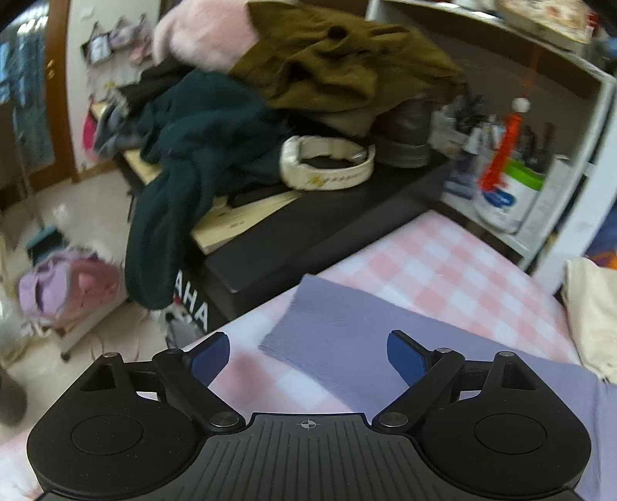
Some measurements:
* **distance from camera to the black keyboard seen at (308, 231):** 23.3 cm
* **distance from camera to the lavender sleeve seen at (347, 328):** 19.1 cm
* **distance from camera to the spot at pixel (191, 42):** 24.1 cm
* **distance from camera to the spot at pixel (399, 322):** 20.1 cm
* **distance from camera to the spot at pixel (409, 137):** 26.9 cm
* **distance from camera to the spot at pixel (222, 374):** 15.1 cm
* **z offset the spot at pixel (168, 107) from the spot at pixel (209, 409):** 21.5 cm
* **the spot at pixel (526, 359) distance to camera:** 18.8 cm
